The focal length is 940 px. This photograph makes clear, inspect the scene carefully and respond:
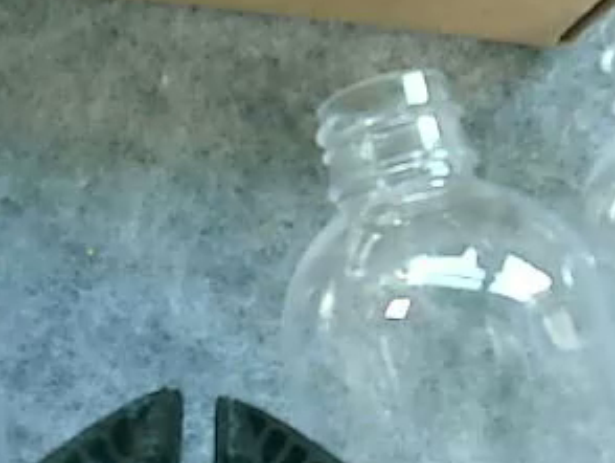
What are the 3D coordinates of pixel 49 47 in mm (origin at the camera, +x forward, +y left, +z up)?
(144, 40, 28)

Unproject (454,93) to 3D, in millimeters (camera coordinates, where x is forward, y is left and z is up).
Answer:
(148, -23, 22)

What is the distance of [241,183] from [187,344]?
2.6 cm

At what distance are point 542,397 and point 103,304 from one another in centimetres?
6.7

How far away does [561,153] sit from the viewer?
0.148 metres

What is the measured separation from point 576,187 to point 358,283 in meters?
0.037

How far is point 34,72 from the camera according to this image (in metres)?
0.143

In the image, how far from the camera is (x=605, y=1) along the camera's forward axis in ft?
0.439

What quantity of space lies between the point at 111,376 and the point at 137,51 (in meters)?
0.050

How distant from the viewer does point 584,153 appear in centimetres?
14.9

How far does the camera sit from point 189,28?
14.6cm

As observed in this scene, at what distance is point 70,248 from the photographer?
13.9 centimetres

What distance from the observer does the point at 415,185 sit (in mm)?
145

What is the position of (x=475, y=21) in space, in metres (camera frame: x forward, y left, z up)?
(0.143, -0.025, 0.031)

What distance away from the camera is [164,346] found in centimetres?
13.7

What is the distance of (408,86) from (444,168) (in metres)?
0.014

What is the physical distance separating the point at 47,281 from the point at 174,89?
3.5cm

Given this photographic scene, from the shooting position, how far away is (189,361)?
13.7 centimetres
